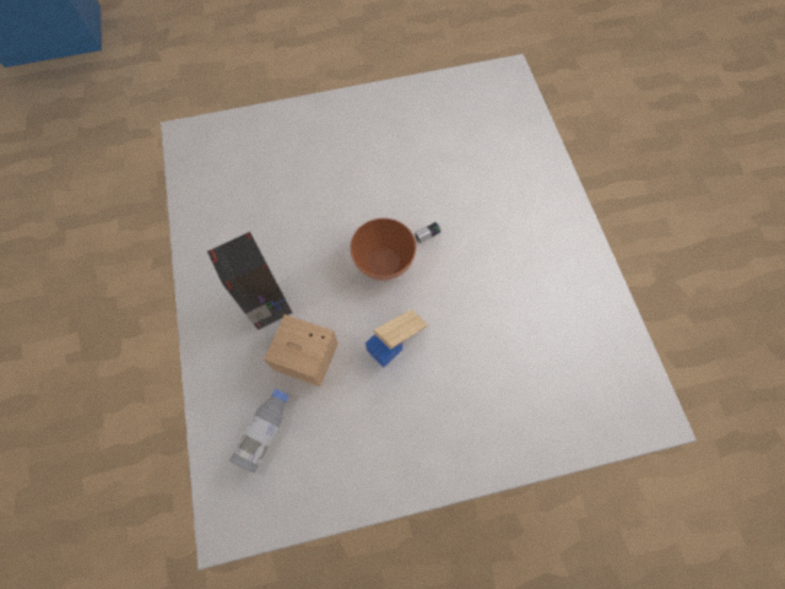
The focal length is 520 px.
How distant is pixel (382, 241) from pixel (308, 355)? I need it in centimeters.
29.5
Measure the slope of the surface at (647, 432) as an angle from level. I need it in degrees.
0
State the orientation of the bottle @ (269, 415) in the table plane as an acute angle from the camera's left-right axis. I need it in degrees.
65
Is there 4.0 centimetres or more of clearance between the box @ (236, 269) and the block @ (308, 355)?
nope
